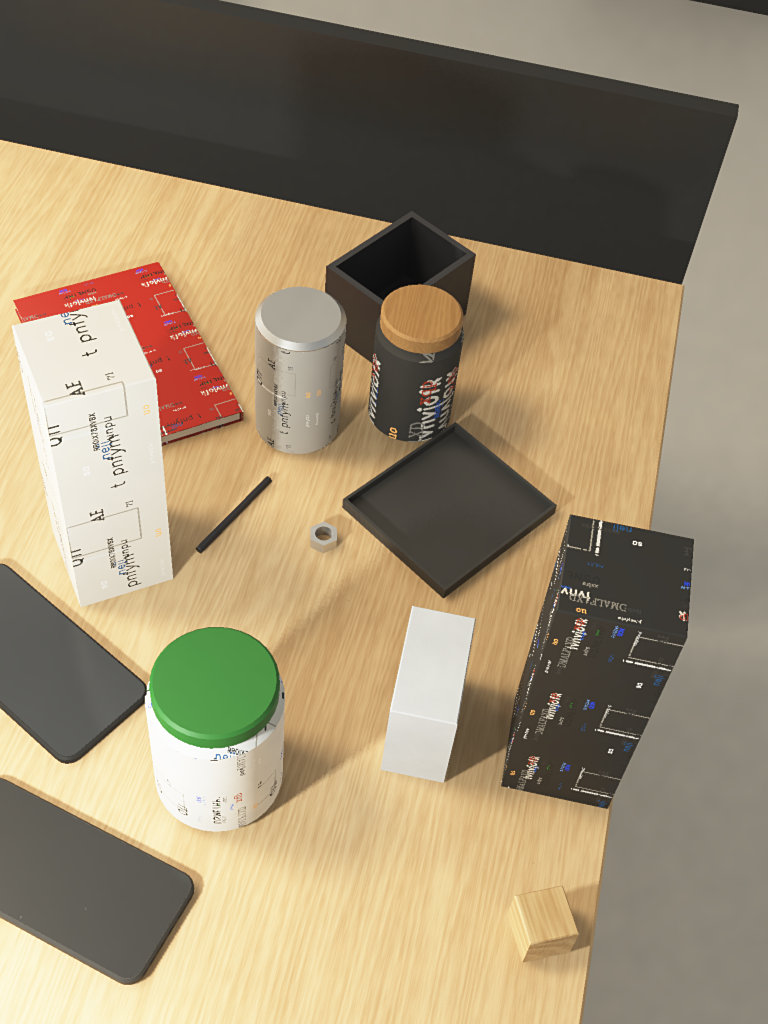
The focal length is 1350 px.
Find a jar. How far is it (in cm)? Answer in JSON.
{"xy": [216, 728], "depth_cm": 76.7}
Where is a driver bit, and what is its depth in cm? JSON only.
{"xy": [233, 514], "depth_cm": 100.7}
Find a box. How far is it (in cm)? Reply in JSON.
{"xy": [98, 448], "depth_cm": 83.5}
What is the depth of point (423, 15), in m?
2.725
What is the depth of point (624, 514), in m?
1.042
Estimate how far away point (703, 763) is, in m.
1.733
